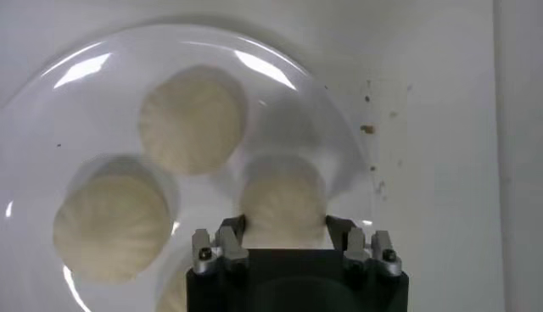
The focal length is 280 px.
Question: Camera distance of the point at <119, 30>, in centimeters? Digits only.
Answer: 23.7

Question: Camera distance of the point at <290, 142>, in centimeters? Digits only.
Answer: 24.6

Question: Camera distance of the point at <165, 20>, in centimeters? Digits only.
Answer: 24.2

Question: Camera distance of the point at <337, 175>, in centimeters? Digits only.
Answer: 24.6

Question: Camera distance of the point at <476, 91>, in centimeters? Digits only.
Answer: 28.7

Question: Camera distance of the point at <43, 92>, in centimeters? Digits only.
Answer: 20.8

